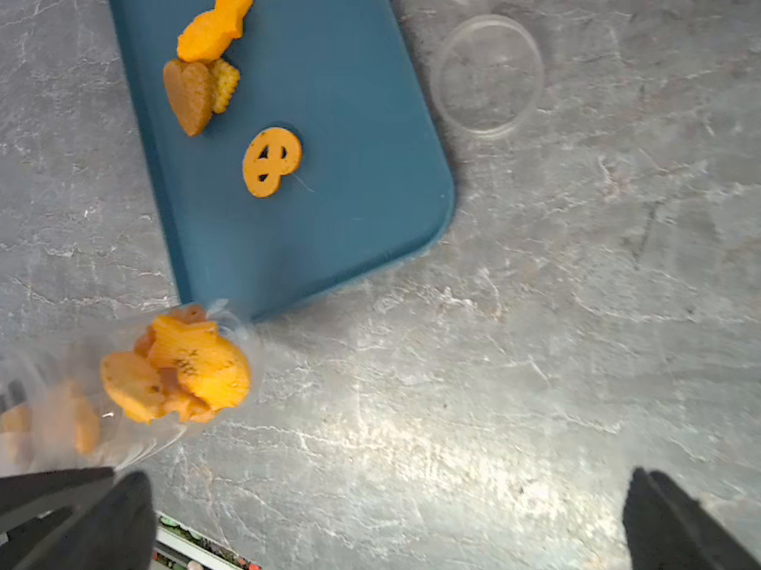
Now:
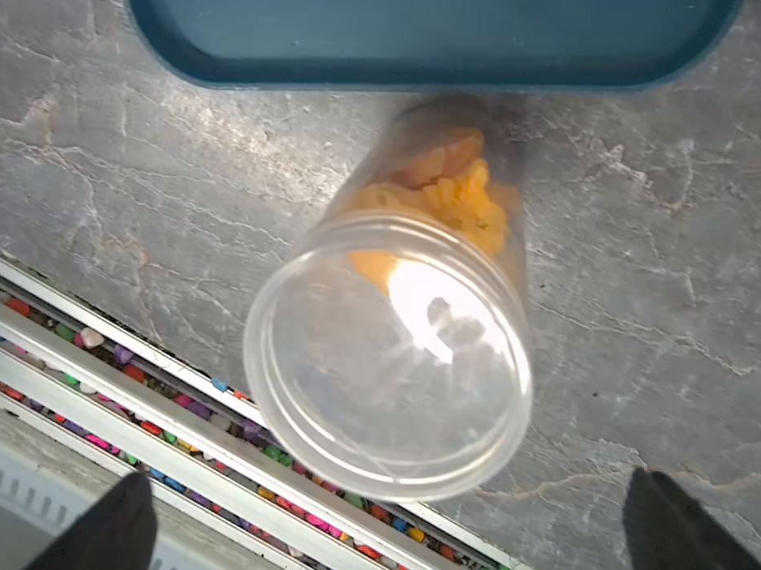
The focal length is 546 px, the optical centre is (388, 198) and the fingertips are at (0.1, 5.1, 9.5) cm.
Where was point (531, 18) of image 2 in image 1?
[369, 235]
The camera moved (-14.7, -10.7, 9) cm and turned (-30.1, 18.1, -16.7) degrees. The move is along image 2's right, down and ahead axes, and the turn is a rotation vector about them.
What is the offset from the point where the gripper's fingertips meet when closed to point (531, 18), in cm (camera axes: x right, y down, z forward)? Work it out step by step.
Match in image 1: (369, 235)
Lens distortion: small
With the camera's turn undone = (369, 235) rotated by (30.1, -18.1, 16.7) degrees = (209, -116)
Shift in x = 209 - 531 = -322 px
Pixels from centre = 209 - 388 = -179 px
Depth = (focal length * move right - pixels from centre * move ahead) / shift = (546 * (-14.7) - (-179) * 9) / (-322) = (-8026.2 - (-1611)) / (-322) = -6415.2 / (-322) = 19.9 cm
Right of the camera ~ 5.2 cm
Down from the camera ~ -6.1 cm
Offset = (right, down, depth) - fingertips = (5.2, -6.1, 19.9) - (0.1, 5.1, 9.5) = (5.1, -11.2, 10.4) cm
If I closed now, would that point be between the fingertips? no
